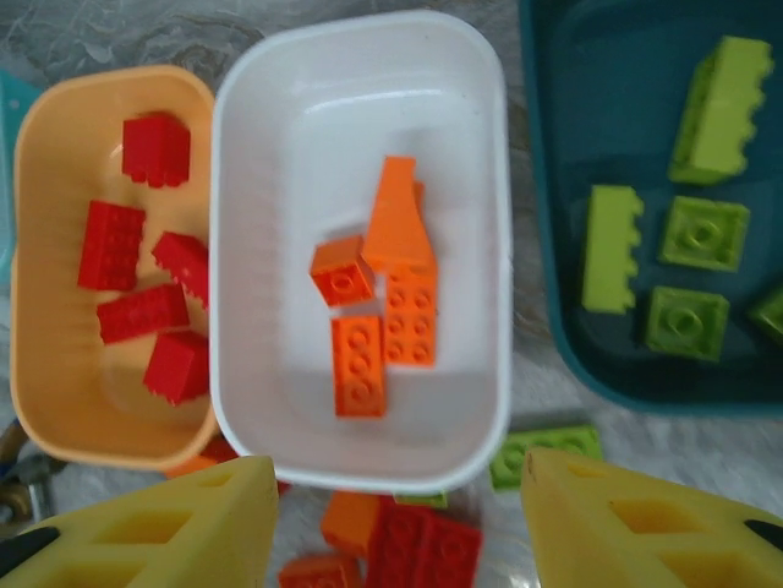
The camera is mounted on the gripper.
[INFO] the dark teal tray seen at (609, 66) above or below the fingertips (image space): Above
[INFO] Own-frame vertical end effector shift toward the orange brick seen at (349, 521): Down
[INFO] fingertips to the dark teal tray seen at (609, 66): 27.5 cm
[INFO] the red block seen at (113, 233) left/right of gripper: Left
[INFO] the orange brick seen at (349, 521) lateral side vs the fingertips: Left
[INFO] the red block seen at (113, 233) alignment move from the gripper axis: Left 20.1 cm; down 3.3 cm
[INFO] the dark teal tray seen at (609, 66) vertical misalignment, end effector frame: Up 7.4 cm
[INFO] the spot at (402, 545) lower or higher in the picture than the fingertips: Lower
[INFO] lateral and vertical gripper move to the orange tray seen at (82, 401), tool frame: Left 22.5 cm; down 14.4 cm
